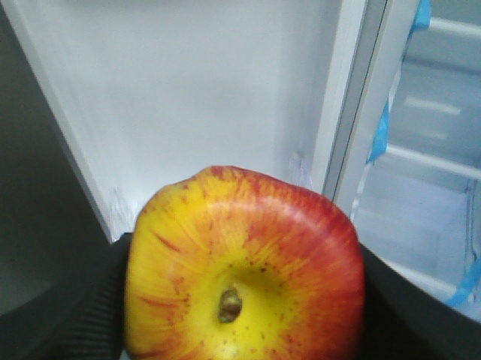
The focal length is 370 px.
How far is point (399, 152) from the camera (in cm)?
79.5
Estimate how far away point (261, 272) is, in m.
0.10
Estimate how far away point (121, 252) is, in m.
0.10
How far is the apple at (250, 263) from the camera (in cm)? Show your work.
Physical size ≈ 5.9 cm
Opposite edges: (128, 263), (362, 263)
Size in the image = 362 − 128 = 234 px
Distance = focal length × physical size ÷ size in the image = 370 × 5.9 ÷ 234 = 9.3 cm
